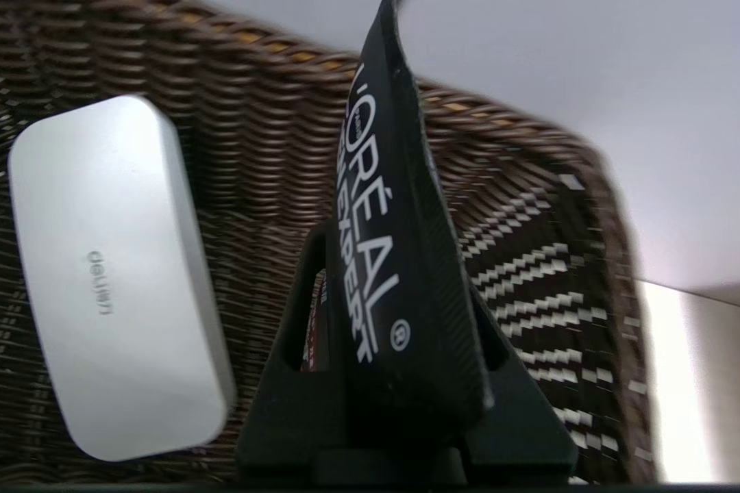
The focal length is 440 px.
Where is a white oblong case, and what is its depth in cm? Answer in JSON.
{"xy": [112, 273], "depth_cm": 15.7}
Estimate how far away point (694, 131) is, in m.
0.18
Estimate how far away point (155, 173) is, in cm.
16.2
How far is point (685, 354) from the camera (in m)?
0.30
